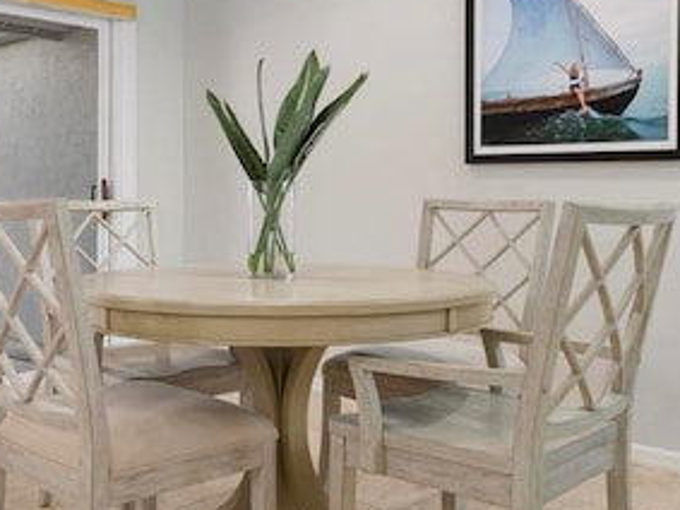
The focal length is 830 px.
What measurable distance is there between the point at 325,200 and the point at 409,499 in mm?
1729

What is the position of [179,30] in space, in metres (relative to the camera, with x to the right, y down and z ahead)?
(-0.95, -1.32, 4.75)

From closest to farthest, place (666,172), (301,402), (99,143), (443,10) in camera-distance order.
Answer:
(301,402) < (666,172) < (443,10) < (99,143)

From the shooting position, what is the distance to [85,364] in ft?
4.97

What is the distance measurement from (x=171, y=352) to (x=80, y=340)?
3.37ft

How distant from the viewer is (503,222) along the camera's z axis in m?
3.48

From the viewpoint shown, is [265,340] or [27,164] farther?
[27,164]

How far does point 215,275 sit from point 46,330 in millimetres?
652

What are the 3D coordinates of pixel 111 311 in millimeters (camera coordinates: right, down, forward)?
(-475, 116, 1708)

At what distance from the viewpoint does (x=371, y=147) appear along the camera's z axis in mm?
3906

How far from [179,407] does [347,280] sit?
1.79 ft

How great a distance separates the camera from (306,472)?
2129 mm

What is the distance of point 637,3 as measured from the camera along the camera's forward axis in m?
3.06

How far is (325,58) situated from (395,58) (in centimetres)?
43

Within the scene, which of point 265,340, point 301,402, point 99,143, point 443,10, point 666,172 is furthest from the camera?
point 99,143

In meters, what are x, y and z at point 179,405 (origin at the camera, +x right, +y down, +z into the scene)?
(-0.36, 0.33, 1.85)

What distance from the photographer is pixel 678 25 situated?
117 inches

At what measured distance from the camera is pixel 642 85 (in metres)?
3.06

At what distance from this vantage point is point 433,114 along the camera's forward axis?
3678 millimetres

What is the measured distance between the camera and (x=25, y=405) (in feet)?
5.51

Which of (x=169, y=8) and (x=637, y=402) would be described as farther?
(x=169, y=8)

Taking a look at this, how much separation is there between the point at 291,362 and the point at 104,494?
0.65m

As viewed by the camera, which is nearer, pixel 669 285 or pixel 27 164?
pixel 669 285
